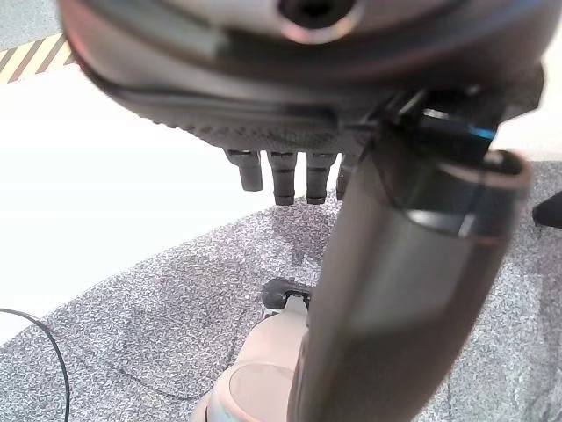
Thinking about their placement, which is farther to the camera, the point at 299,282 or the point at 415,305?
the point at 299,282

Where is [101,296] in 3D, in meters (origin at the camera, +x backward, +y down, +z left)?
(-0.480, 0.136, 0.343)

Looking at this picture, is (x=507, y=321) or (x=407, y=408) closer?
(x=407, y=408)

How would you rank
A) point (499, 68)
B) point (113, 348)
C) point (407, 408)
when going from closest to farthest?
point (499, 68), point (407, 408), point (113, 348)

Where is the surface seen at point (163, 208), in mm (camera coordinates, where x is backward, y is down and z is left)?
(-501, -23, 242)

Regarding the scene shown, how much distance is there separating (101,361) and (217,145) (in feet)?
1.84

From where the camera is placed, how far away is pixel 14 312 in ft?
1.54

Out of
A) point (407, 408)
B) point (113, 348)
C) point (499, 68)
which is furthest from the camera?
point (113, 348)

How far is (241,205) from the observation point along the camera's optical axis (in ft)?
1.66

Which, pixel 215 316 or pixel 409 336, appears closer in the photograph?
pixel 409 336

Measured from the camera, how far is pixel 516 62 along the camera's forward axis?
51 mm

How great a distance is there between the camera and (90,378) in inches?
18.22

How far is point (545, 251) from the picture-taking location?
518mm

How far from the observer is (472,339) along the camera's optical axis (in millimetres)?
493

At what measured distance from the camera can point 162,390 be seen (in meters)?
0.47

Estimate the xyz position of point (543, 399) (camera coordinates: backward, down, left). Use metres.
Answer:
(-0.488, 0.334, -0.468)

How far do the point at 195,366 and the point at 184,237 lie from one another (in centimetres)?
22.8

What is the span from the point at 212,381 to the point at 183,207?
31.5 cm

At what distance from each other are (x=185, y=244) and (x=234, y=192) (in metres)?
0.13

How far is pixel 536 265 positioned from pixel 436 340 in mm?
629

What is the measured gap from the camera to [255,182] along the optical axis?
0.19 meters

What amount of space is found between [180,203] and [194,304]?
0.19 metres

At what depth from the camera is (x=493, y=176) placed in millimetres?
52
